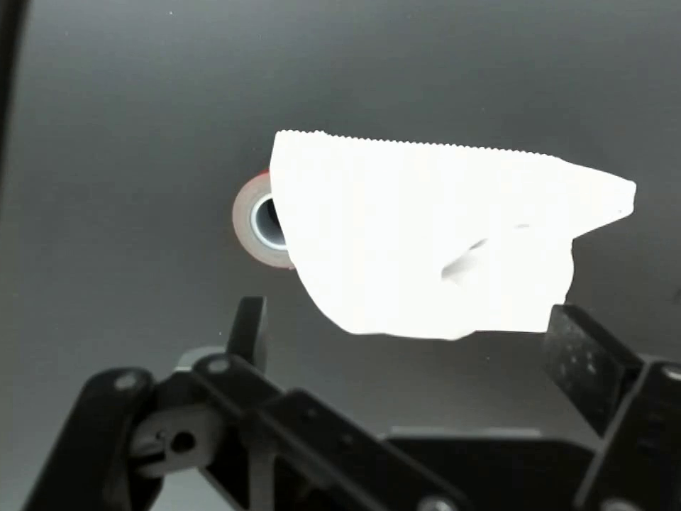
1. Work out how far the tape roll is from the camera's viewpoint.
Roughly 10.9 in
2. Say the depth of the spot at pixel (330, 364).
Roughly 12.8 in
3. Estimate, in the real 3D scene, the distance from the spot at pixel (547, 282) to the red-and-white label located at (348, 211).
Red-and-white label not visible
